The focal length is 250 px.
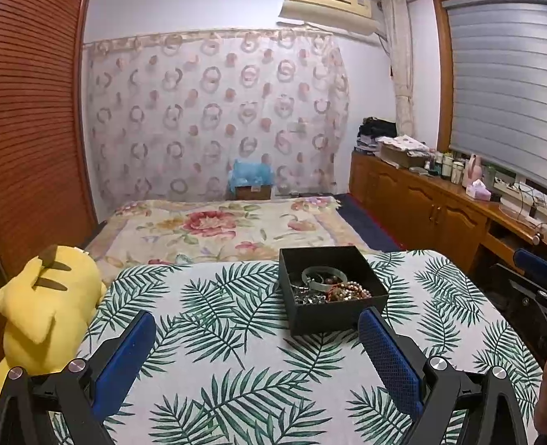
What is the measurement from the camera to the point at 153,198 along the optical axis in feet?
6.818

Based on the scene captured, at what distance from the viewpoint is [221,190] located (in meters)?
2.206

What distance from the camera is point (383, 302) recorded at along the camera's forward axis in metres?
0.294

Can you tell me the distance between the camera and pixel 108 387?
0.056 meters

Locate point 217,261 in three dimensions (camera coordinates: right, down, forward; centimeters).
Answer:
(-21.2, 14.5, 93.7)

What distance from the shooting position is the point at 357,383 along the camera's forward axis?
0.233m

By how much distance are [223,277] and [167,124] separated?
1.897 meters

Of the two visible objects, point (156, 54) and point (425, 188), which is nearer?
point (425, 188)

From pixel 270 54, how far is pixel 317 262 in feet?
6.791

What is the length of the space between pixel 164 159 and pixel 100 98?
0.850 metres

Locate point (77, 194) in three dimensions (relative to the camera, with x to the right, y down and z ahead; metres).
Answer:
(-0.945, -0.157, 0.957)

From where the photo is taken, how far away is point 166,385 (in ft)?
0.715

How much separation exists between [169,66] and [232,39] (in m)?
0.566

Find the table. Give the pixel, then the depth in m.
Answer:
[217, 371], 0.245 m

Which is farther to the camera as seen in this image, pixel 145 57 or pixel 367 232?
pixel 145 57

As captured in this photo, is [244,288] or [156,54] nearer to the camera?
[244,288]

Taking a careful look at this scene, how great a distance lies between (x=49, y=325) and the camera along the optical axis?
33.5 centimetres

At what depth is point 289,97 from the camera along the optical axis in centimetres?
200.5
